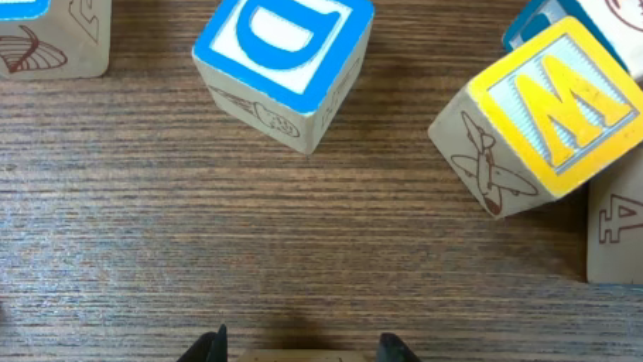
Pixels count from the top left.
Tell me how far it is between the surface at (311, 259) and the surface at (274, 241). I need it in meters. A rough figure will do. 0.01
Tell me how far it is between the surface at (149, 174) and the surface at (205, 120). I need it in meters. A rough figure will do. 0.02
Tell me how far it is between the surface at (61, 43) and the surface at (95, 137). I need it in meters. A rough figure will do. 0.03
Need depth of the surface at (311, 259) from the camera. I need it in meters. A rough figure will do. 0.12
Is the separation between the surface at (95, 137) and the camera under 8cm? no
